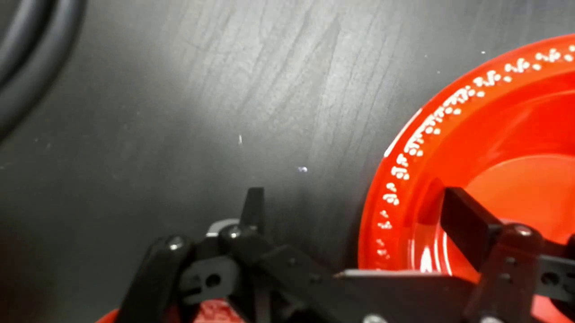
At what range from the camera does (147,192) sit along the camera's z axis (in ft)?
0.608

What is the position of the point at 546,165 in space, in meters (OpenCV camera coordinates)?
(0.126, 0.002, 0.162)

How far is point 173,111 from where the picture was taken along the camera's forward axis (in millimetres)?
186

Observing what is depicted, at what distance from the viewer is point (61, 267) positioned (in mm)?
188

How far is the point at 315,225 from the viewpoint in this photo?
0.579 feet

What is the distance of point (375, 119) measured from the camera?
176 mm

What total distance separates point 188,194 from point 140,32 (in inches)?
3.82

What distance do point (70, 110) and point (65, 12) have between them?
0.189 ft

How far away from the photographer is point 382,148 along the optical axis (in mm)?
175

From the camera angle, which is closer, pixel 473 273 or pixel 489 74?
pixel 489 74

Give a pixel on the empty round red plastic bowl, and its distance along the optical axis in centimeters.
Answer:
[503,130], 14.9 centimeters

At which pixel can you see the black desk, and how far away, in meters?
(202, 125), 0.184 meters

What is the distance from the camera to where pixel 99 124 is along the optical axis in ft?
0.620

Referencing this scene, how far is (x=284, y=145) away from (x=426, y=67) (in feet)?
0.283

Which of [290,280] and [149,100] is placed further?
[149,100]

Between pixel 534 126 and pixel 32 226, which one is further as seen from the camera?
pixel 32 226

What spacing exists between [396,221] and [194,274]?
8.2 cm

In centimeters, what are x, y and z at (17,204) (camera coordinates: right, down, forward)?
(-15.8, 2.5, 19.2)

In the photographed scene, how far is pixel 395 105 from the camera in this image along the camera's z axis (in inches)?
6.92
